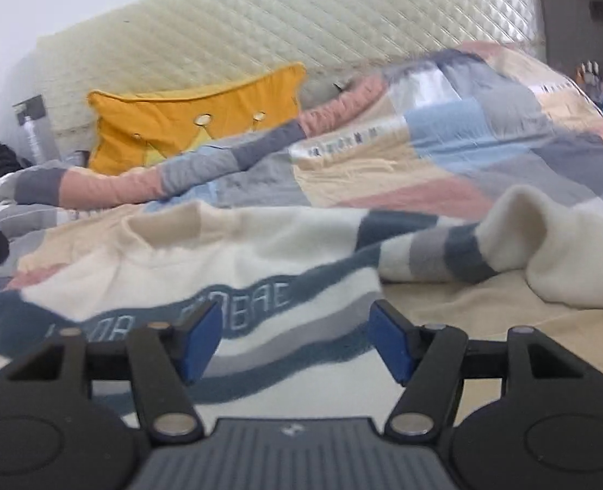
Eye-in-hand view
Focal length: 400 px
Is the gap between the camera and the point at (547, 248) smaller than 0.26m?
nope
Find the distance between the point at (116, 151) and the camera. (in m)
approximately 1.052m
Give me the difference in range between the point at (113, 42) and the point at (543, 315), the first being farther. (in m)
approximately 0.793m
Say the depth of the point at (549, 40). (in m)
approximately 1.217m
